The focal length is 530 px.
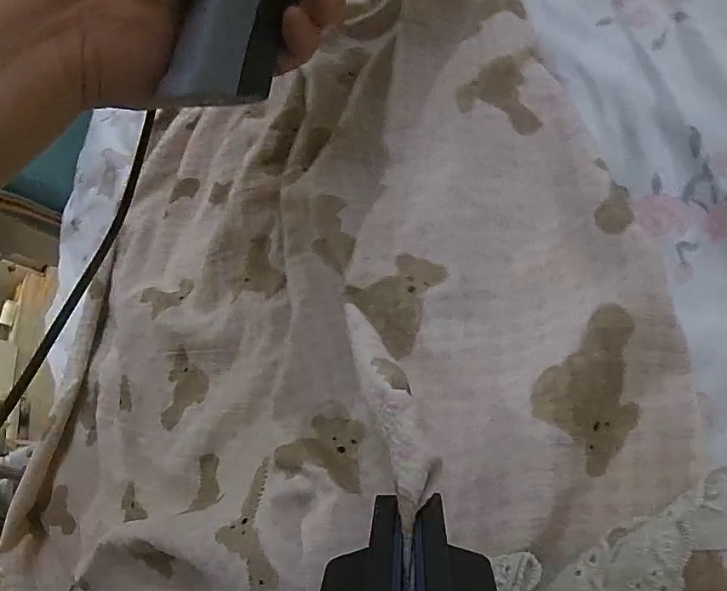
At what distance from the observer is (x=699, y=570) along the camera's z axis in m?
0.101

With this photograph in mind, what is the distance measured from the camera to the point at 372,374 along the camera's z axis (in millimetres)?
153

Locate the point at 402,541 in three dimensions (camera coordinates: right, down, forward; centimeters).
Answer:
(0.7, 5.0, 9.9)

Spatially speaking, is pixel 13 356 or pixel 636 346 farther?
pixel 13 356

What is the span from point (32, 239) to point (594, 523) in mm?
1015

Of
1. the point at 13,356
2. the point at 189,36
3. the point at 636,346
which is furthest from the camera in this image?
the point at 13,356

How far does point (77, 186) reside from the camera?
1.799ft

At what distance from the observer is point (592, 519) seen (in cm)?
12.1

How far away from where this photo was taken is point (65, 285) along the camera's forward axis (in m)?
0.494

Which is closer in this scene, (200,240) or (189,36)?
(189,36)

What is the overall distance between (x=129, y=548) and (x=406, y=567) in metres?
0.228

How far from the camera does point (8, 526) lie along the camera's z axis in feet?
1.004

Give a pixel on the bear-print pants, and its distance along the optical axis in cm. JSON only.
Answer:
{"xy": [431, 255], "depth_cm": 18.1}

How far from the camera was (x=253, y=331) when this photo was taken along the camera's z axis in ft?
0.867

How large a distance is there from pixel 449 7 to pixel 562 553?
0.245 metres

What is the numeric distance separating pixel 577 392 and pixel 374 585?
84 millimetres

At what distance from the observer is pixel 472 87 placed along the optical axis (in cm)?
20.6

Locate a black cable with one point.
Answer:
(31,375)

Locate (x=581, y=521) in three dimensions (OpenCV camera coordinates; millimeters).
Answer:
(58, 59, 122)
